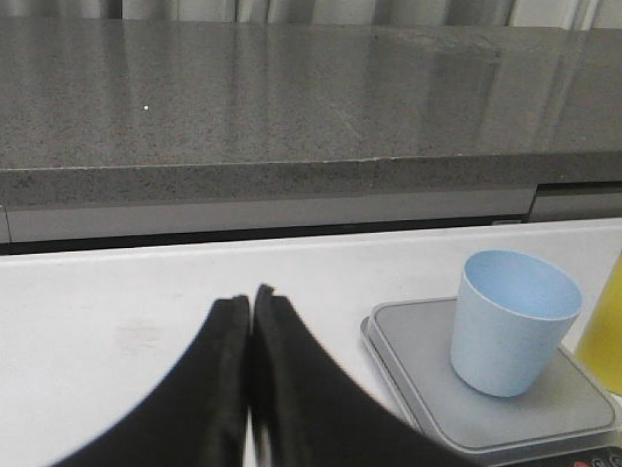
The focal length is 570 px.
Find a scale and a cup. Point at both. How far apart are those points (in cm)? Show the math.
Scale: pixel (548, 438), depth ≈ 37.4 cm
Cup: pixel (501, 283), depth ≈ 40.7 cm
Difference across the image ≈ 9.7 cm
Depth difference = 40.7 - 37.4 = 3.3 cm
Distance = sqrt(difference across the image^2 + depth difference^2) = sqrt(9.7^2 + 3.3^2) = 10.2 cm
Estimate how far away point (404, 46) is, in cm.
102.8
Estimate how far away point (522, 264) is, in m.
0.41
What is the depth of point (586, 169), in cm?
66.2
